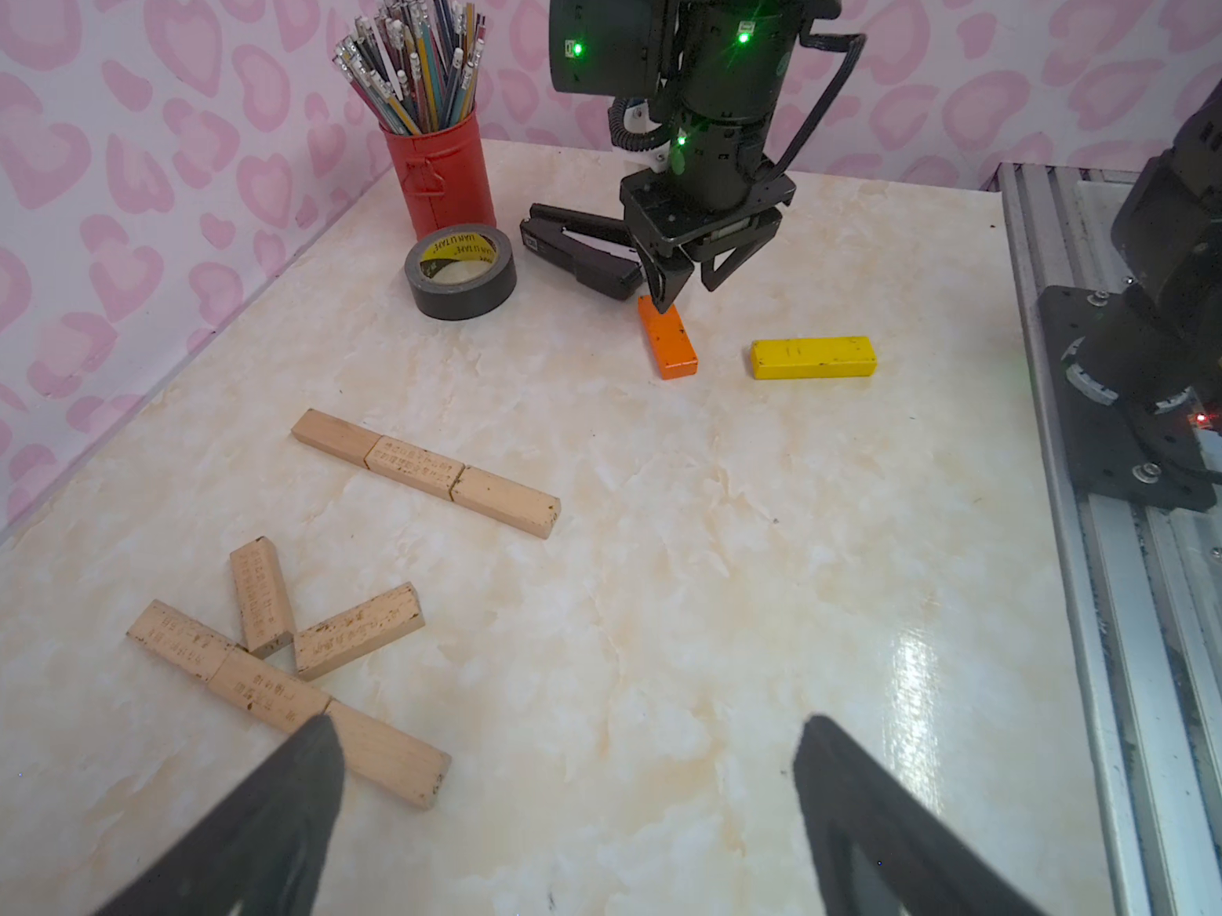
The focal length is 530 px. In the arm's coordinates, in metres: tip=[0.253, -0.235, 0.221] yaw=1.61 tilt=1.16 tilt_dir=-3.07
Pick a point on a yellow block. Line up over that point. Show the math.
Yellow block: pixel (812, 359)
Going straight down, the gripper lands at: (608, 843)
Gap right in the image ~ 0.175 m
Gap up in the image ~ 0.284 m
Image right, in the arm's axes = (cos(yaw), sin(yaw)) = (cos(1.61), sin(1.61)) = (-0.039, 0.999)
Image up, in the arm's axes = (-sin(yaw), cos(yaw)) = (-0.999, -0.039)
Move = gap right * image right + gap up * image up = 0.175 * (-0.039, 0.999) + 0.284 * (-0.999, -0.039) = (-0.291, 0.164) m
Goal = tip + move = (0.253, -0.235) + (-0.291, 0.164) = (-0.038, -0.071) m
Distance to move = sqrt((-0.291)**2 + 0.164**2) = 0.334 m
Lined up already (within 0.02 m)? 0.334 >= 0.02, so no
